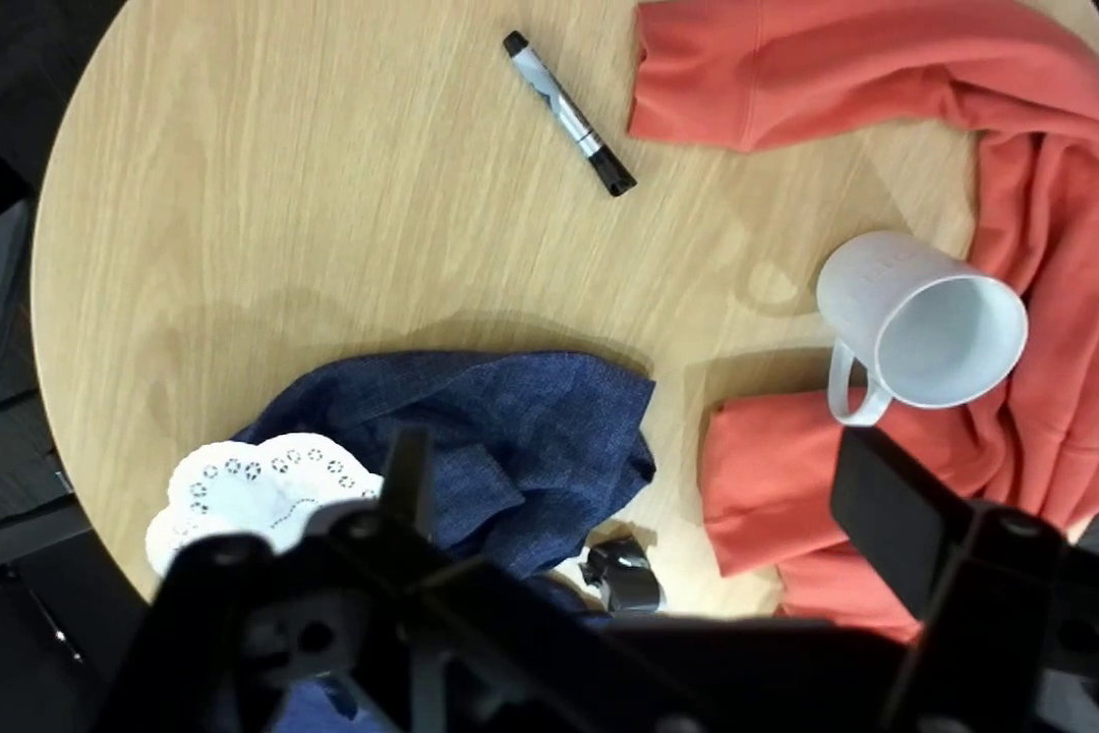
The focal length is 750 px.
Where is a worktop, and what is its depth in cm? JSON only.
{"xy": [291, 205], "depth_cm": 56.1}
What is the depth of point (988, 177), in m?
0.521
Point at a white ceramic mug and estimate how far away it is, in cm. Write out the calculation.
Location: (922, 325)
Edges: (913, 236), (933, 408)
Apparent size = sqrt((933 - 913)^2 + (408 - 236)^2) = 173 px
Real size ≈ 11.7 cm
Depth = focal length * real size / apparent size = 750 * 11.7 / 173 = 50.7 cm
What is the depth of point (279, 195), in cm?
56.0
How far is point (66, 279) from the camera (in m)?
0.592
